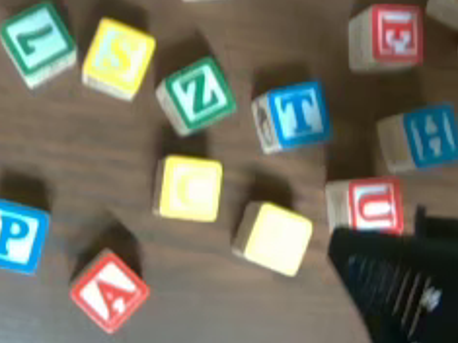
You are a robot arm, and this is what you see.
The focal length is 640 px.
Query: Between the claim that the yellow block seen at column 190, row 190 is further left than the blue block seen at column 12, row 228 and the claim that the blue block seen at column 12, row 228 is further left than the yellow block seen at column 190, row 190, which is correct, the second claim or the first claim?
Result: the second claim
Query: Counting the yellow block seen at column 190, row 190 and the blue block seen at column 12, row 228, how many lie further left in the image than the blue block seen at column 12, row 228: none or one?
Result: none
